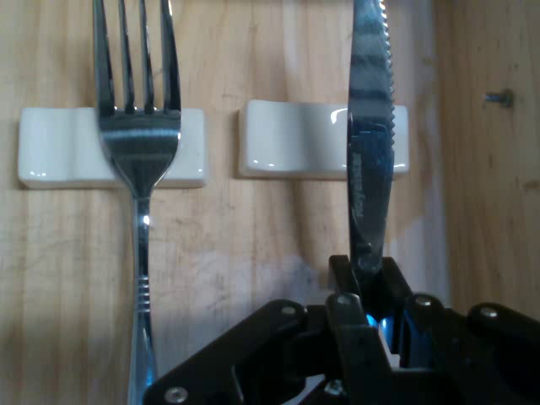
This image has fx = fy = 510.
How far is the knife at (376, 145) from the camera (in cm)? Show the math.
Physical span: about 1.5 cm
Edges: (347, 145), (392, 145)
Apparent span = 392 - 347 = 45 px
Depth = focal length * physical span / apparent span = 510 * 1.5 / 45 = 17.0 cm
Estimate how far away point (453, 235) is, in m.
0.242
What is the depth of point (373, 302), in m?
0.174
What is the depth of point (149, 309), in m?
0.207
